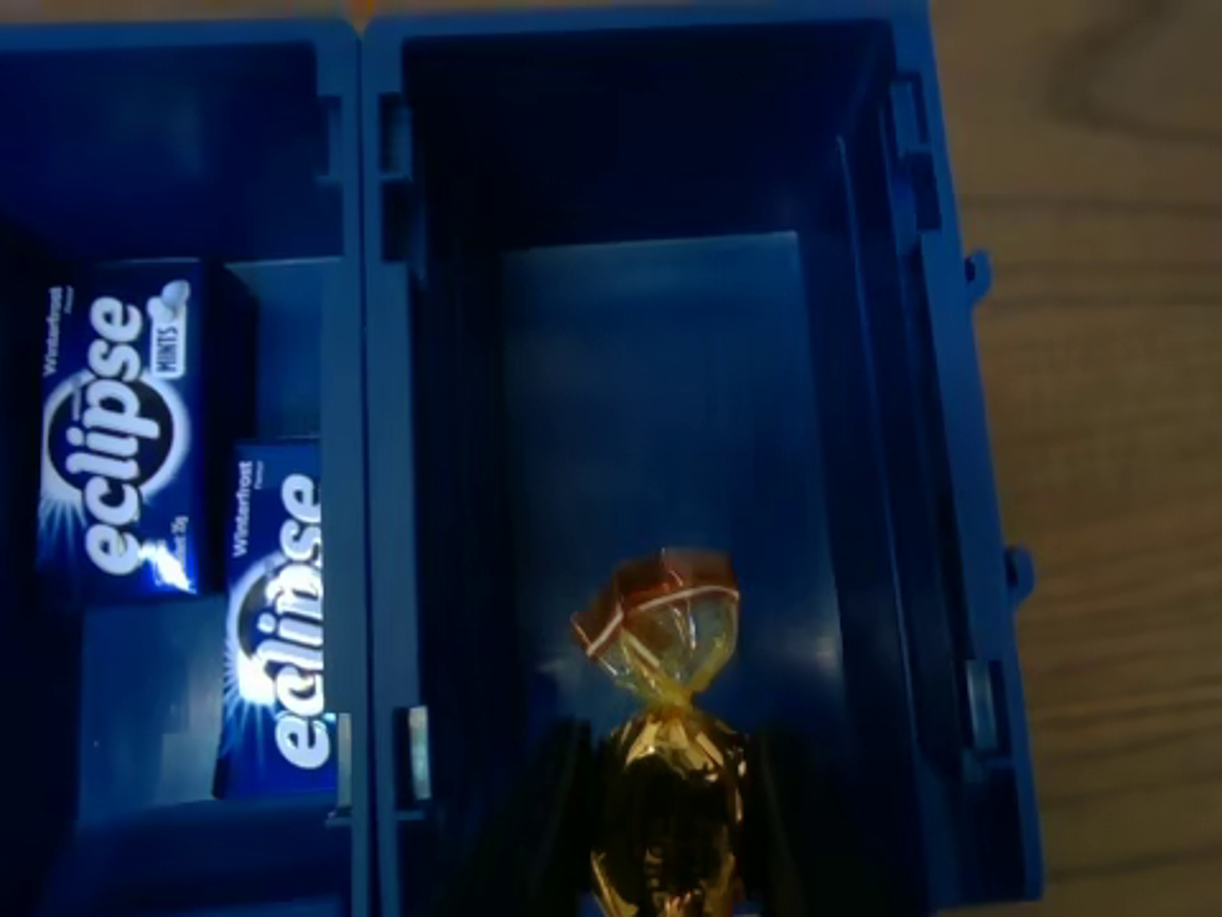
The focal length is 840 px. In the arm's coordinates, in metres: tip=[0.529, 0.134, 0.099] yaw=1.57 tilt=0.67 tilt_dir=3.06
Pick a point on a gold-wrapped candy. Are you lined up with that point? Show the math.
Gold-wrapped candy: at (660, 666)
Where the gripper would land if it went straight down: (689, 722)
Gap right in the picture ≈ -0.004 m
Gap up in the picture ≈ 0.007 m
Picture right, in the arm's axes = (cos(yaw), sin(yaw)) = (cos(1.57), sin(1.57)) = (0.001, 1.000)
Picture up, in the arm's axes = (-sin(yaw), cos(yaw)) = (-1.000, 0.001)
Move = gap right · picture right + gap up · picture up = -0.004 · (0.001, 1.000) + 0.007 · (-1.000, 0.001) = (-0.007, -0.004) m
Target = tip + move = (0.529, 0.134) + (-0.007, -0.004) = (0.522, 0.130) m
Length of the move = √((-0.007)² + (-0.004)²) = 0.008 m
Lined up (within 0.02 m)? 0.008 < 0.02, so yes
